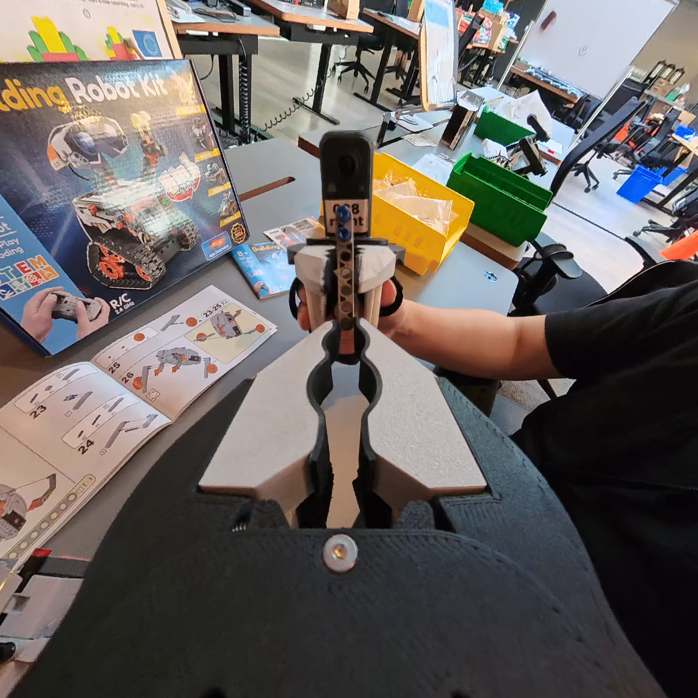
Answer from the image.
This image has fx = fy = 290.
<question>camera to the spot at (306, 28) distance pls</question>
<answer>205.2 centimeters</answer>
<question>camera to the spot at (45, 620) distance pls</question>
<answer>15.2 centimeters</answer>
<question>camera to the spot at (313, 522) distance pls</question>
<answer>30.4 centimeters</answer>
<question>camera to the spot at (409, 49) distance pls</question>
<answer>387.8 centimeters</answer>
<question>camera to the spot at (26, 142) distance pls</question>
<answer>25.8 centimeters</answer>
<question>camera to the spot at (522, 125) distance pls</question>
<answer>142.6 centimeters</answer>
